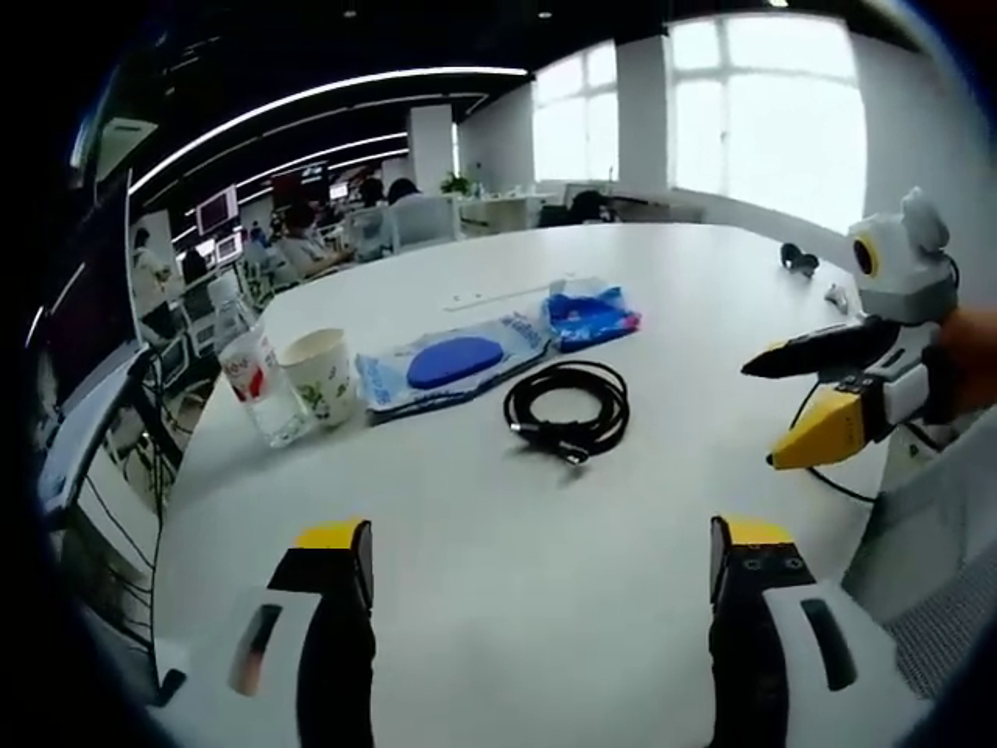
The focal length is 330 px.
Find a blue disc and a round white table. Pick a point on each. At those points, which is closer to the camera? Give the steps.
Blue disc: pixel (452, 362), depth ≈ 35.2 cm
Round white table: pixel (514, 624), depth ≈ 15.0 cm
Comparison: 15.0 < 35.2
Answer: round white table
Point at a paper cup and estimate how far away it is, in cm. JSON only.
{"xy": [323, 374], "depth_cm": 25.6}
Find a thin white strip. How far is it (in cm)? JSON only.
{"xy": [493, 296], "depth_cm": 54.5}
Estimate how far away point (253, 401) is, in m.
0.23
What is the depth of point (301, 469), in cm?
24.2
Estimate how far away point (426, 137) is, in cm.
419.6
